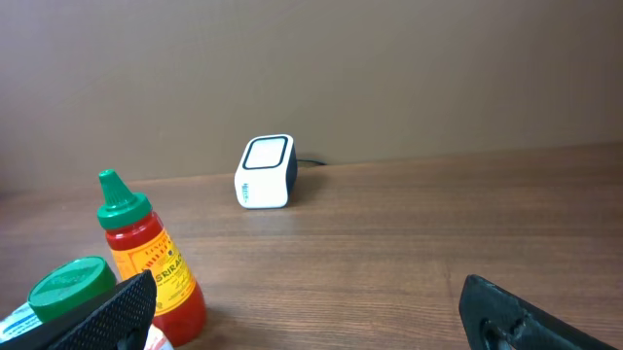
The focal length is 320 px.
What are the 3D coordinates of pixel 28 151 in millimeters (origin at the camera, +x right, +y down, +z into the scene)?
(-687, -57, 768)

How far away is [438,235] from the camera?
39.2cm

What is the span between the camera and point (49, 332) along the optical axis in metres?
0.061

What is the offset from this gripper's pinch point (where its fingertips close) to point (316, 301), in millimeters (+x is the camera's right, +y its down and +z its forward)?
(9, 99, 235)

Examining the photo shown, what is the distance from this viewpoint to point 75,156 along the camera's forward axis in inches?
29.48

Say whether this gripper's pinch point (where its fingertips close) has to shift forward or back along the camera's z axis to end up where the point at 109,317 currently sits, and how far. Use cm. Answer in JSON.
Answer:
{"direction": "back", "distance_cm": 2.1}

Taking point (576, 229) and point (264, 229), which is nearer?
point (576, 229)

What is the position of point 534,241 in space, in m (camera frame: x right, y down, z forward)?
(0.257, 0.076, 0.354)

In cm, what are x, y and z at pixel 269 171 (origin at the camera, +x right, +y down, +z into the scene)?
(-6.3, -0.4, 50.8)

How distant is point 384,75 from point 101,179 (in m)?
0.453

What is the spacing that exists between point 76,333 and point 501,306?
0.310 feet

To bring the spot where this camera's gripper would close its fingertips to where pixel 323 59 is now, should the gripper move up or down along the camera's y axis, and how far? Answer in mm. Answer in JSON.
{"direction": "up", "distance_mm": 235}

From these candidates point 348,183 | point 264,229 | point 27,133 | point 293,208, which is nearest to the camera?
point 264,229

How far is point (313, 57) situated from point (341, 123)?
0.129 metres

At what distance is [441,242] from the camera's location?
0.380 meters

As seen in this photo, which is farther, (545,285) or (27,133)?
(27,133)

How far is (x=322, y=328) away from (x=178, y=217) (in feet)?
1.160

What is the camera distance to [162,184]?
704mm

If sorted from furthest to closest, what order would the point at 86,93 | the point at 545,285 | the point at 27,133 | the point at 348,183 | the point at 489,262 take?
the point at 27,133
the point at 86,93
the point at 348,183
the point at 489,262
the point at 545,285

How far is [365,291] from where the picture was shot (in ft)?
1.092

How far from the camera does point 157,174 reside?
28.79 inches

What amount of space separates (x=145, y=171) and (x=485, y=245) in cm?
69.7

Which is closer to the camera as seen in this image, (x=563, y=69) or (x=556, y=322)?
(x=556, y=322)

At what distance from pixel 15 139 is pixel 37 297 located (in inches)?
27.33

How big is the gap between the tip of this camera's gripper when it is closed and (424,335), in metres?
0.233

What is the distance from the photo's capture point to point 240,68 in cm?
58.4

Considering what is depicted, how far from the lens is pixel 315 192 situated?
0.550 metres
